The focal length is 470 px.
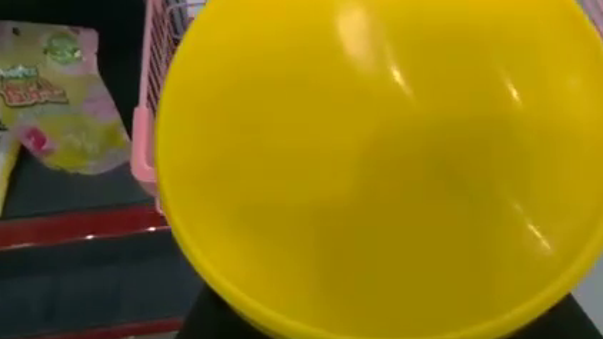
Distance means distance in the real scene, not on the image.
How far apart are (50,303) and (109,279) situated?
0.12 meters

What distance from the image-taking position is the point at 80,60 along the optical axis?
511mm

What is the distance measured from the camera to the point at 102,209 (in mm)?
627

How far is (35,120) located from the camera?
1.882 feet

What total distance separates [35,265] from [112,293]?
0.18 m

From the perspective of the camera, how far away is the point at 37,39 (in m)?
0.51

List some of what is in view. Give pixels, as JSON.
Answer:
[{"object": "yellow lid", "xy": [390, 143]}]

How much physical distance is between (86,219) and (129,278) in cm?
40.0

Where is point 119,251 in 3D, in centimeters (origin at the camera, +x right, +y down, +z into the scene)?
(-38.7, 17.6, 101.0)

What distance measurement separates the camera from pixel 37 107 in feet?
1.84

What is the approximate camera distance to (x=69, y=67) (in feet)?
1.69

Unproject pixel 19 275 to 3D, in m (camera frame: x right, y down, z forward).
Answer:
(-0.582, 0.220, 0.988)

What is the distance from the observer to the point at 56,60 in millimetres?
516

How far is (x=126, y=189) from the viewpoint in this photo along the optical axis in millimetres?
638
